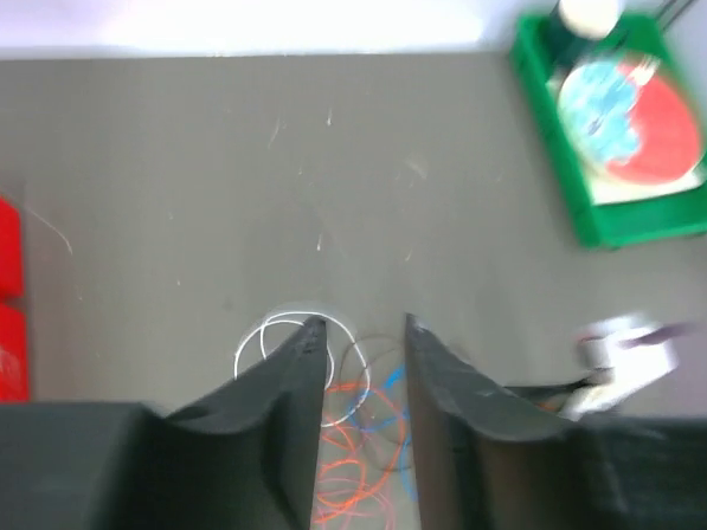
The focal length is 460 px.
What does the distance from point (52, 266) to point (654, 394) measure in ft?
2.455

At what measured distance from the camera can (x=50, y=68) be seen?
1.960ft

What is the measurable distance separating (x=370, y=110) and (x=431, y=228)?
0.636 ft

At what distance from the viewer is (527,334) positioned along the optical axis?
584mm

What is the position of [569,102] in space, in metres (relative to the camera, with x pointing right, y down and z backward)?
(0.312, -0.235, -0.658)

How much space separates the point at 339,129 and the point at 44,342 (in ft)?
1.428

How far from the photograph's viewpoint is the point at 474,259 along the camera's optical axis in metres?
0.606

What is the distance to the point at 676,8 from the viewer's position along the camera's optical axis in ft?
2.385

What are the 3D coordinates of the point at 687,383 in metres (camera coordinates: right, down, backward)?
(0.442, 0.157, -0.597)

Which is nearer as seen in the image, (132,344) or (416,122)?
(132,344)

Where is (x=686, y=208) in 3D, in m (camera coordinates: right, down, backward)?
(0.488, -0.083, -0.663)

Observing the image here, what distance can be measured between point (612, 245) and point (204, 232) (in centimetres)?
51.6

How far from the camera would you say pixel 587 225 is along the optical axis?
0.606m

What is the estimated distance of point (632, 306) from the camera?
2.036ft

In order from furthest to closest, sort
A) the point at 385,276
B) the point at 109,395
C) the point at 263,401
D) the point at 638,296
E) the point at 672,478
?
the point at 638,296 → the point at 385,276 → the point at 109,395 → the point at 263,401 → the point at 672,478

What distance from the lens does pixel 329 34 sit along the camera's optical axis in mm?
672

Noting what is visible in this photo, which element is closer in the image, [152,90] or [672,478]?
[672,478]

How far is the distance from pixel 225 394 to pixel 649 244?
733 millimetres

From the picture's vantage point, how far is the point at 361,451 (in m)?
0.509

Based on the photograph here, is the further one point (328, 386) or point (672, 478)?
point (328, 386)

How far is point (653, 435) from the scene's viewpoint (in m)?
0.032

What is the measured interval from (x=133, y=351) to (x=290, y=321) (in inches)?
6.84

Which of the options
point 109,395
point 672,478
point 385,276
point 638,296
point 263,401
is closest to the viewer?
point 672,478
